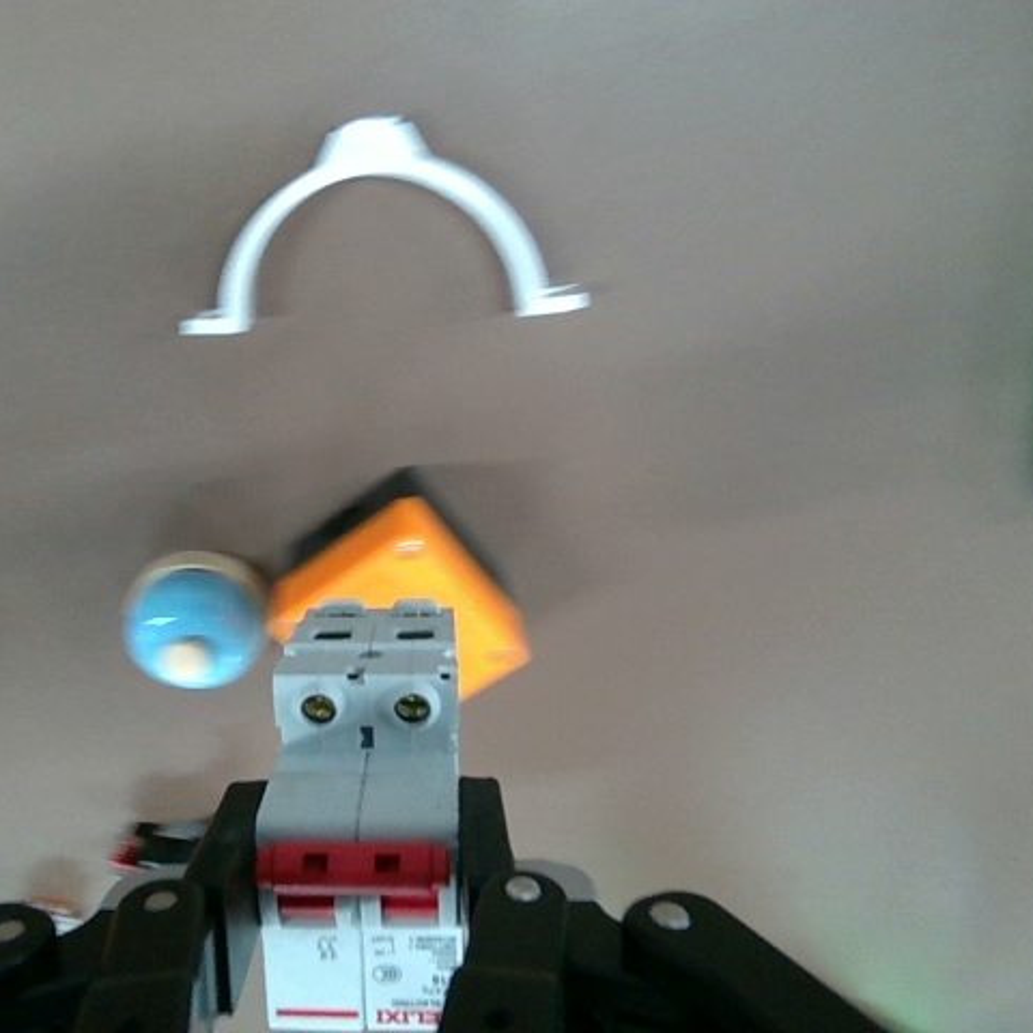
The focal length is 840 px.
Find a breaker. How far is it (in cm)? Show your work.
Pixel: (360, 902)
Endpoints: (257, 819), (457, 814)
Size in the image = √((457 − 257)² + (819 − 814)²) = 200 px
Physical size ≈ 3.4 cm
Distance from the camera = focal length × physical size / size in the image = 840 × 3.4 / 200 = 14.3 cm
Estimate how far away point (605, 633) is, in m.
0.416
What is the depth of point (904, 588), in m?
0.407
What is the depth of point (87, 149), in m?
0.305
